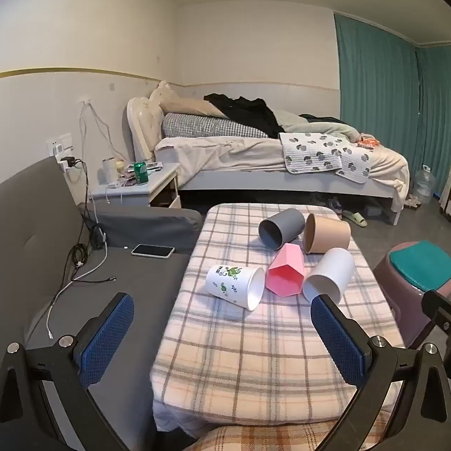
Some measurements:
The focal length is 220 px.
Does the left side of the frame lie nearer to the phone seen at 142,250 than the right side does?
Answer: yes
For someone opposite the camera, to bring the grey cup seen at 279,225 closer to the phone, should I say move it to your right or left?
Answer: right
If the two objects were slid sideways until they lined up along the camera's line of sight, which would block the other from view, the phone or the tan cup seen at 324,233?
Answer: the tan cup
